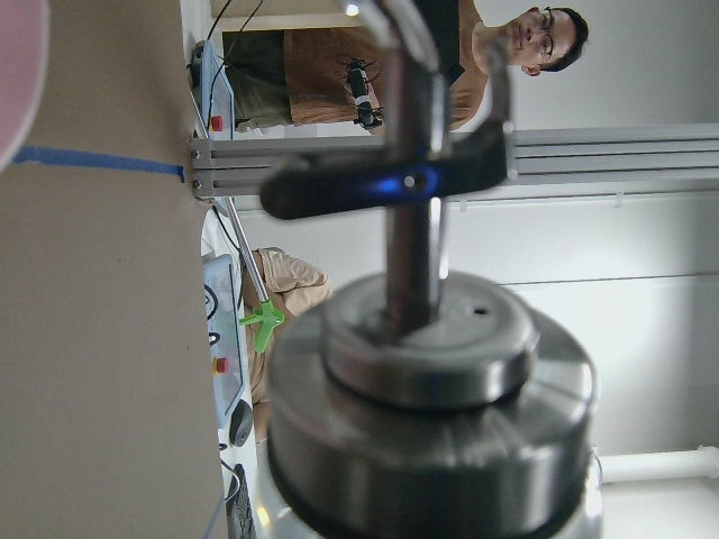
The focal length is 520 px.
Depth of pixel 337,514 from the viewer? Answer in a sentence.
From the viewpoint of this photo, pixel 337,514 is 12.2 cm away.
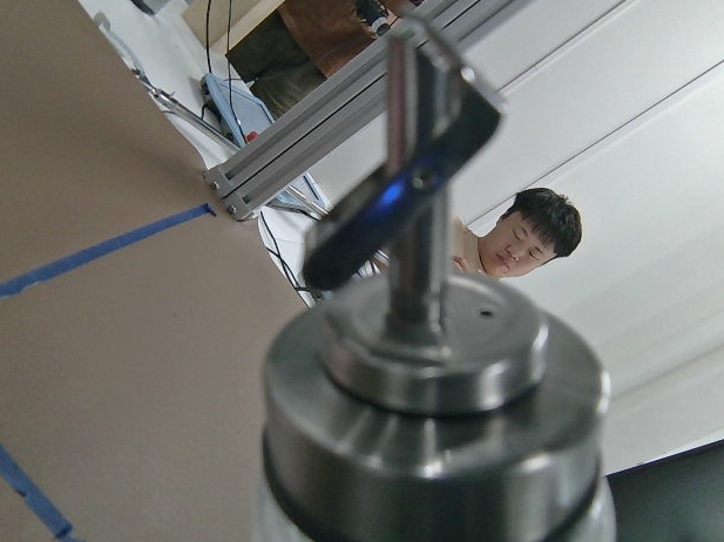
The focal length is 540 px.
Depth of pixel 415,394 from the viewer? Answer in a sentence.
From the viewpoint of this photo, pixel 415,394 is 12.3 cm away.
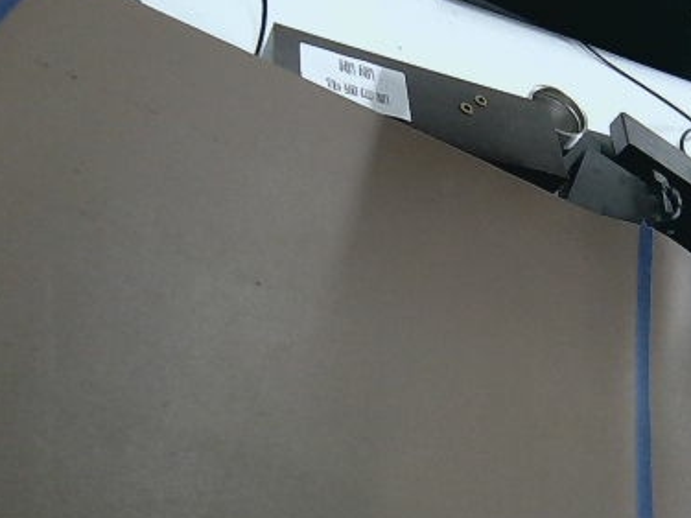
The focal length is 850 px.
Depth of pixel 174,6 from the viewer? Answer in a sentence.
From the viewpoint of this photo, pixel 174,6 is 66.2 cm away.
